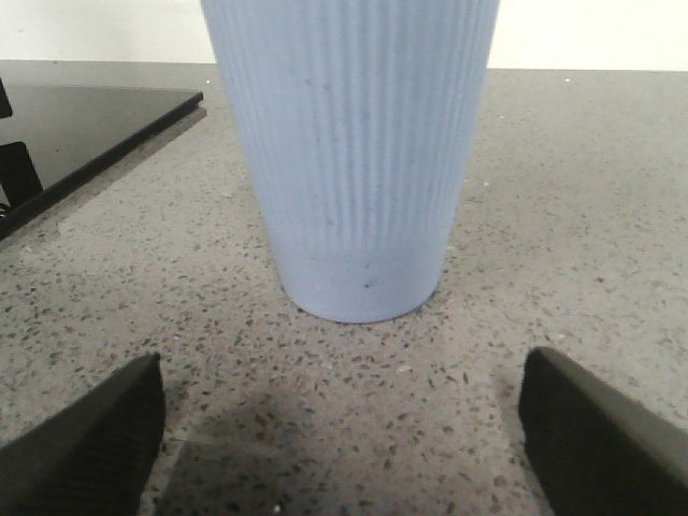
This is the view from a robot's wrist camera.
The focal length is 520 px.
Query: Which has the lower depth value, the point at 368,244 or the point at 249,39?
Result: The point at 249,39 is closer.
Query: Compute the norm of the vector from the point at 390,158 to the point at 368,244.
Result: Estimated: 1in.
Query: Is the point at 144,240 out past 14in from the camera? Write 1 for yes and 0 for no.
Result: 0
